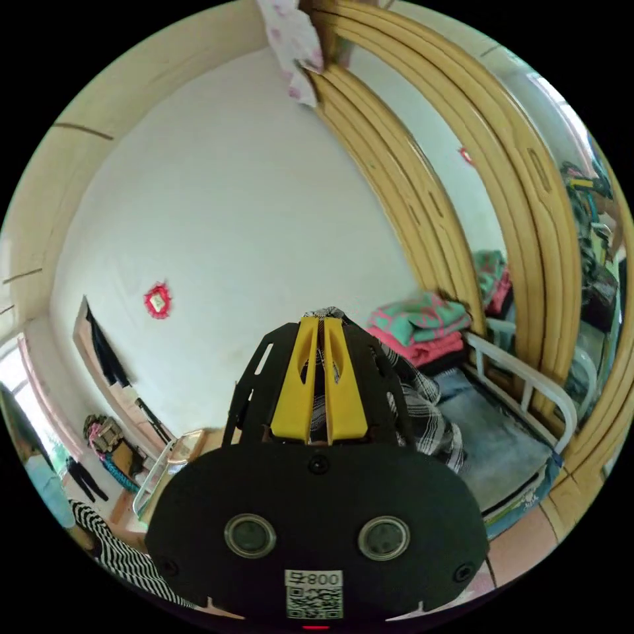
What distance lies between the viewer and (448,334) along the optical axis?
0.627 meters

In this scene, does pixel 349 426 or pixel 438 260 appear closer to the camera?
pixel 349 426

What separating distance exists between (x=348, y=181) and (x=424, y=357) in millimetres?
943

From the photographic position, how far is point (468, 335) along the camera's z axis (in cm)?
63.3

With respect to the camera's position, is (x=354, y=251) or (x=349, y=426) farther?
(x=354, y=251)

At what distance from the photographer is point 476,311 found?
1.910ft

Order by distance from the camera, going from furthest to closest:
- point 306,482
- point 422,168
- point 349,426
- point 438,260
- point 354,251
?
point 354,251 > point 438,260 > point 422,168 > point 349,426 > point 306,482

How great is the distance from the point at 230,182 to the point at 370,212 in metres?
0.782

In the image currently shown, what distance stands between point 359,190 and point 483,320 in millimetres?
873

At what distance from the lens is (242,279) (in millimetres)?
902

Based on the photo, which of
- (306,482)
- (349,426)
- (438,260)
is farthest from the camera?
(438,260)

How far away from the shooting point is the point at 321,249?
2.949 ft

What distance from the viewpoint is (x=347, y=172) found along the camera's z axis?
2.650 feet

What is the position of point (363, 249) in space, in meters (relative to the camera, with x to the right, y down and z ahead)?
(0.230, -0.383, 0.915)

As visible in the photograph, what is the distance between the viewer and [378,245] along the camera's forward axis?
916mm

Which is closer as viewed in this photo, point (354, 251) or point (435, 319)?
point (435, 319)

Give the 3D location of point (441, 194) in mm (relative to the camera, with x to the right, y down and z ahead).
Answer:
(410, -431, 454)

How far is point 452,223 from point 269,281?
84.6 centimetres

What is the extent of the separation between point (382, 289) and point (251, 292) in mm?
701

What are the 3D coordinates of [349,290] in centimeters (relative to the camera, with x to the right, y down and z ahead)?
(15.8, -17.0, 96.3)

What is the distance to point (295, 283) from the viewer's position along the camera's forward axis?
928 millimetres

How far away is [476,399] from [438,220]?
715 millimetres

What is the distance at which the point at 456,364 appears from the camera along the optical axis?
639 millimetres
